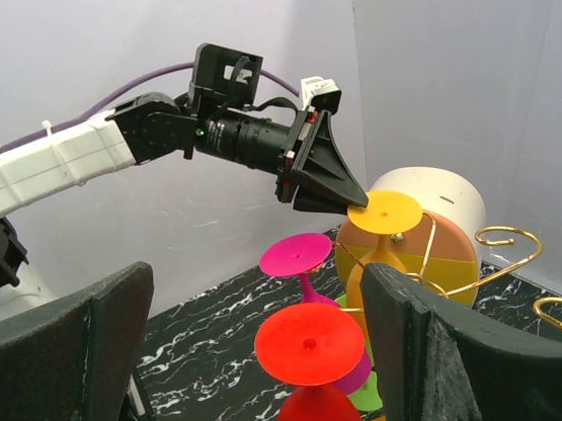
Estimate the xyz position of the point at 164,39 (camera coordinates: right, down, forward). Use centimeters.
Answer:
(-21.5, -31.5, 74.2)

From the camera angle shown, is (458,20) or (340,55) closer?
(458,20)

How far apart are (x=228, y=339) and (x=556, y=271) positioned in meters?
0.64

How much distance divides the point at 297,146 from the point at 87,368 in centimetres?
34.3

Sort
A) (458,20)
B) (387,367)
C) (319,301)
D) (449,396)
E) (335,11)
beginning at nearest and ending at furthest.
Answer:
(449,396)
(387,367)
(319,301)
(458,20)
(335,11)

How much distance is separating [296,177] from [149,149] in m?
0.15

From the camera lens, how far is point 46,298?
469mm

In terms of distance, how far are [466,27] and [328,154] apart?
19.66 inches

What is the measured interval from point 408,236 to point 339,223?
0.51m

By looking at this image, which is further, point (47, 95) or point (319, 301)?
point (47, 95)

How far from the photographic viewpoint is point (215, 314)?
83.7cm

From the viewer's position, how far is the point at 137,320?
129 millimetres

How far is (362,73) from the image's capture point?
0.98 metres

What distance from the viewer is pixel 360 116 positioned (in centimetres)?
103.7

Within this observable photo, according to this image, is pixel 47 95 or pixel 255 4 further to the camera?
pixel 255 4

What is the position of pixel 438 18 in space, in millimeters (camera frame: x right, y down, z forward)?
(302, -366, 769)

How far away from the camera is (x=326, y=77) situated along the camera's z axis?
0.94 m

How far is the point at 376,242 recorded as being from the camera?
635 mm

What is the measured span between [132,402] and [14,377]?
69.5 centimetres

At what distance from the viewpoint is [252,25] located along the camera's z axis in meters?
0.82

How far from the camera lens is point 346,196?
1.333ft

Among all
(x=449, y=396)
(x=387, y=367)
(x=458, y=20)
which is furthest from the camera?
(x=458, y=20)

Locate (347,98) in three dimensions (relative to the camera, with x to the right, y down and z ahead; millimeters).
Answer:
(165, -276, 997)
